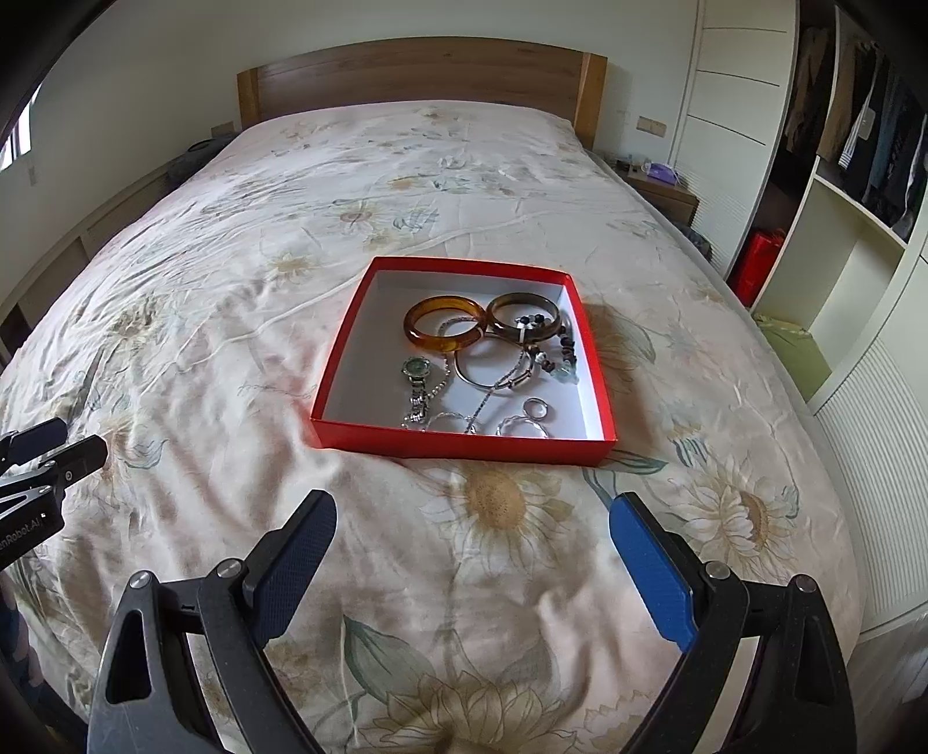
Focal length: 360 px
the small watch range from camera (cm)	29.1
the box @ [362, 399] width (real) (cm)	21.0
